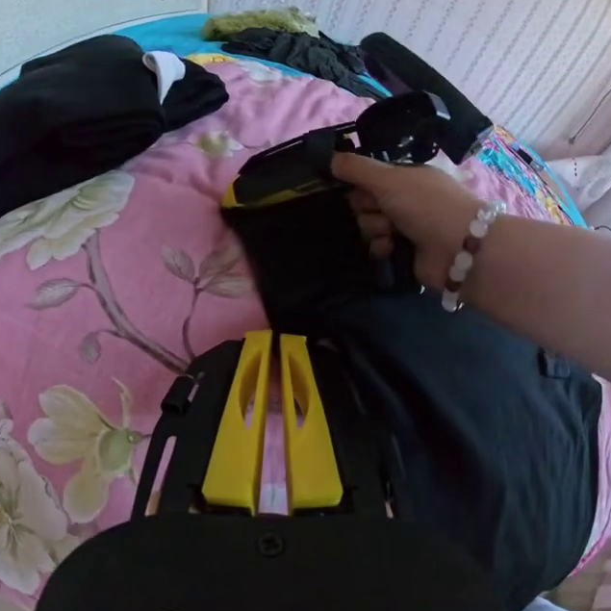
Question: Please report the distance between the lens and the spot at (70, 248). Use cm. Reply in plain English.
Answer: Roughly 21.5 cm from the viewpoint.

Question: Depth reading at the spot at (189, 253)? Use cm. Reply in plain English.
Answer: Maybe 25.8 cm.

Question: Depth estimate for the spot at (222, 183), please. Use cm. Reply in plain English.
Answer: 32.6 cm or so.

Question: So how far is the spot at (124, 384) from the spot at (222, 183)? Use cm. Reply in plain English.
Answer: 26.9 cm

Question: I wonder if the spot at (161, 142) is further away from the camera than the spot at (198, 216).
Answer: yes

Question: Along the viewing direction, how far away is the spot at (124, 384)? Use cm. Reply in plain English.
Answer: The camera is 17.9 cm from the spot at (124, 384).

